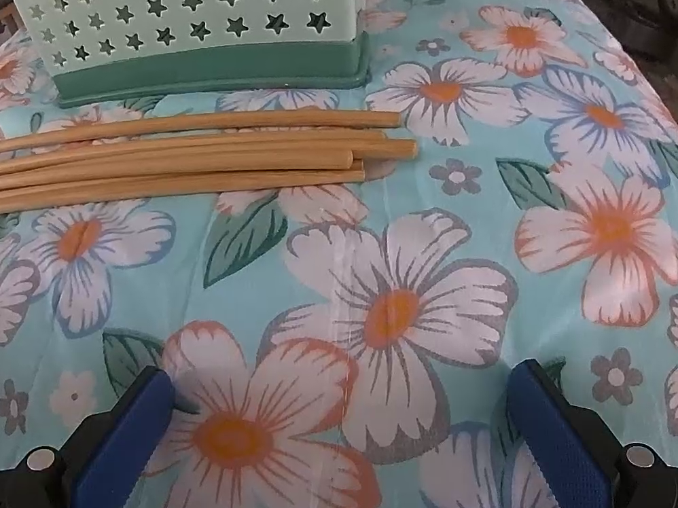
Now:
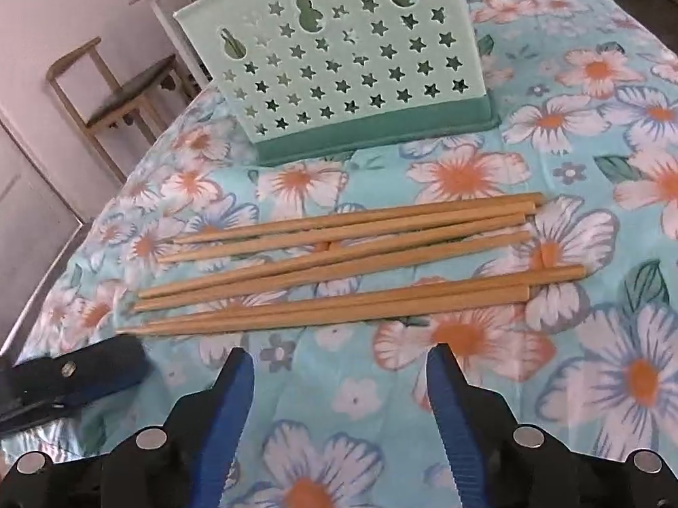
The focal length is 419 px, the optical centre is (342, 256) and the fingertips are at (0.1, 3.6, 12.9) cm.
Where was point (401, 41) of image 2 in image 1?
out of view
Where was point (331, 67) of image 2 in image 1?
out of view
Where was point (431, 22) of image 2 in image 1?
out of view
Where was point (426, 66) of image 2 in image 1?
out of view
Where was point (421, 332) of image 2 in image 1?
[186, 423]
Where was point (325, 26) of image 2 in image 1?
out of view
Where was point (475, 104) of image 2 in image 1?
[337, 50]
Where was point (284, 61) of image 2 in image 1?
out of view
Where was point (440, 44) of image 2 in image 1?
out of view
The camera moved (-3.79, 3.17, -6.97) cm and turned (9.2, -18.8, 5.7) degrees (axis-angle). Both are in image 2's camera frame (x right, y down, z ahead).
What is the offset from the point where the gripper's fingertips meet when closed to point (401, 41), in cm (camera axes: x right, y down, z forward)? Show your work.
Same point in image 1: out of view, so can't triangulate
Depth: about 22.3 cm
Right of the camera: about 3.5 cm
Down from the camera: about -12.7 cm
Offset = (right, down, depth) - fingertips = (3.5, -12.7, 22.3) - (0.1, 3.6, 12.9) = (3.4, -16.3, 9.4) cm
If I closed now, would that point be between the fingertips? no
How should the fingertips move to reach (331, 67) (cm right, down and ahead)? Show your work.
Same point in image 1: out of view, so can't triangulate
Depth: about 24.9 cm
Right of the camera: about -0.7 cm
Down from the camera: about -12.1 cm
Offset = (right, down, depth) - fingertips = (-0.7, -12.1, 24.9) - (0.1, 3.6, 12.9) = (-0.8, -15.7, 12.0) cm
If I closed now, would that point be between the fingertips? no
